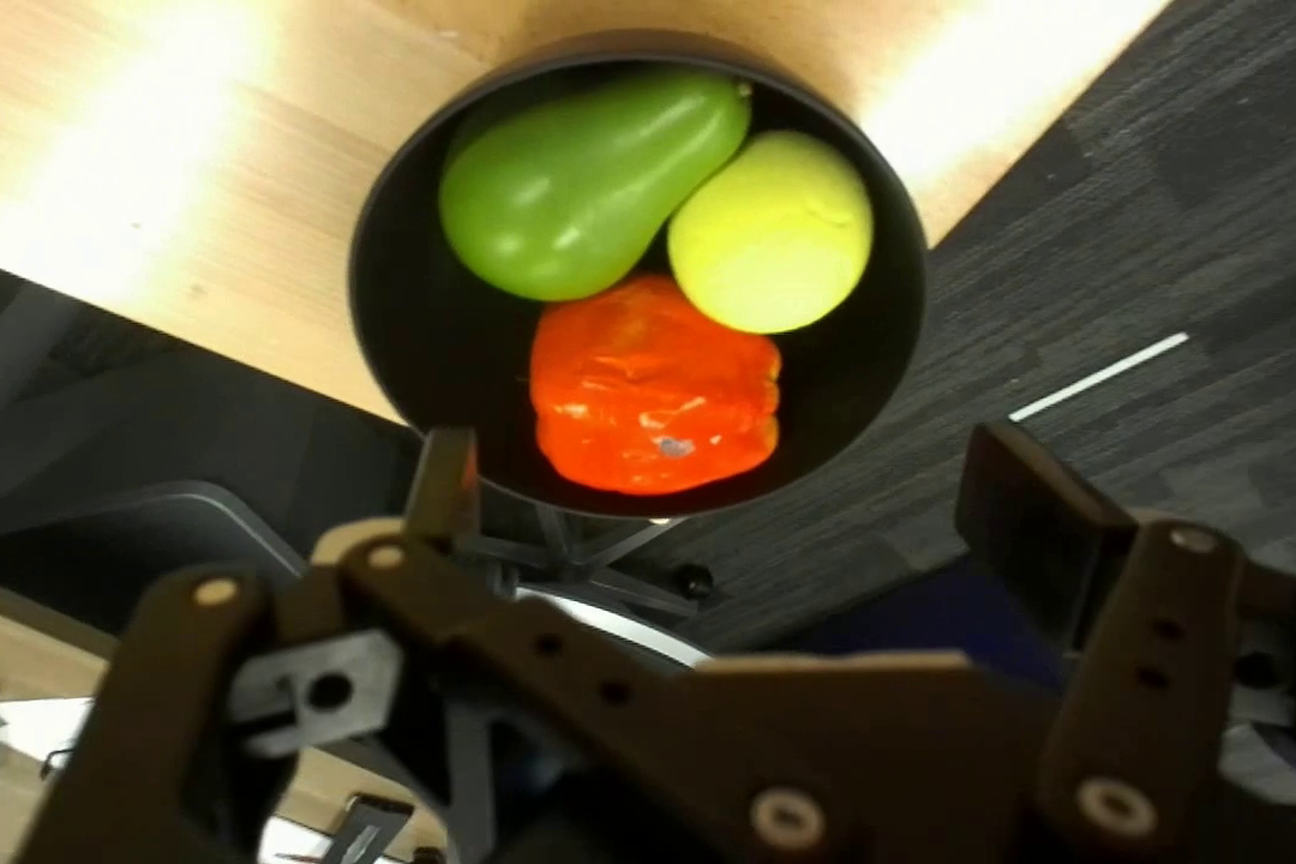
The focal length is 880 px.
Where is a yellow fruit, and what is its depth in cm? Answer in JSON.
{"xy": [774, 234], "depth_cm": 24.5}
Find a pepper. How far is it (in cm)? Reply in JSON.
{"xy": [660, 396], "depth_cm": 26.8}
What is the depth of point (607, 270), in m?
0.258
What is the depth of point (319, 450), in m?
1.381
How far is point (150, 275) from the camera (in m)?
0.342
